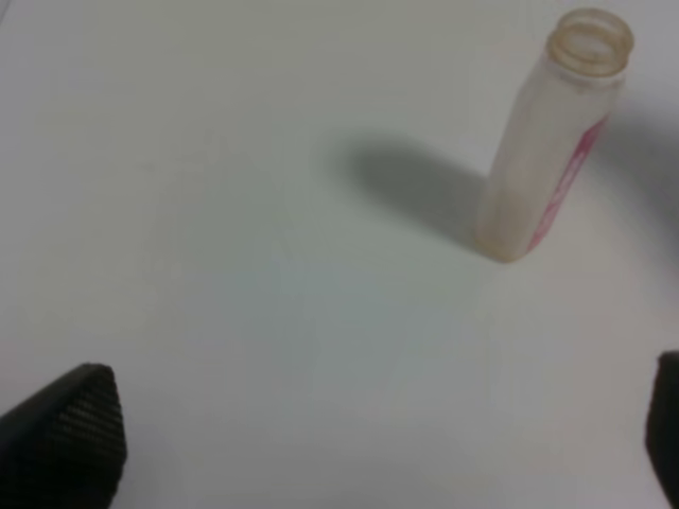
Prompt: Which is nearest the camera out of the point at column 378, row 305 and the point at column 431, row 109?
Response: the point at column 378, row 305

Prompt: Which is nearest the camera out of the point at column 38, row 62 and the point at column 350, row 362?
Response: the point at column 350, row 362

Prompt: How far apart, point to point, are the point at column 350, row 362 and the point at column 129, row 247 (inches)?
Response: 6.1 inches

